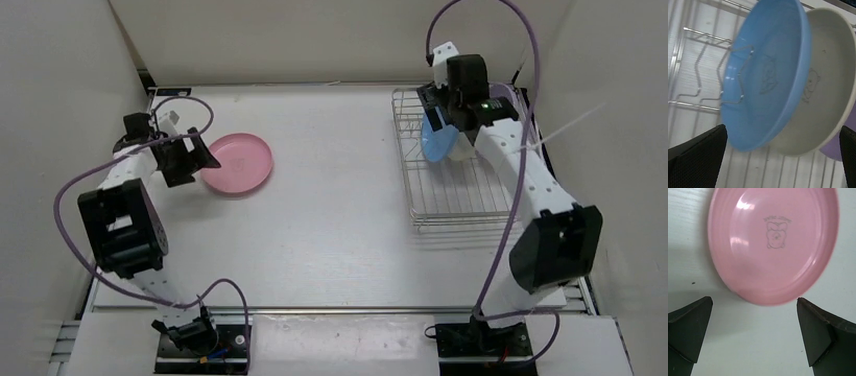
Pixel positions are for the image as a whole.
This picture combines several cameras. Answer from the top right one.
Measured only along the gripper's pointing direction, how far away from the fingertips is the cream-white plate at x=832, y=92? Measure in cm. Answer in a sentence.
The remaining forward travel before the fingers are even with the cream-white plate at x=832, y=92 is 9.6 centimetres.
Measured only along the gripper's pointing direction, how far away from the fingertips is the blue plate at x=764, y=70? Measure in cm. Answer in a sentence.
The remaining forward travel before the fingers are even with the blue plate at x=764, y=70 is 13.6 centimetres.
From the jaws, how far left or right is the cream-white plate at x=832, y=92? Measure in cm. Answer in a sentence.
With respect to the gripper tips, the lateral displacement of the cream-white plate at x=832, y=92 is 5.5 centimetres right.
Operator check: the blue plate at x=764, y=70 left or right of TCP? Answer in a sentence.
The lateral correction needed for the blue plate at x=764, y=70 is to the left.
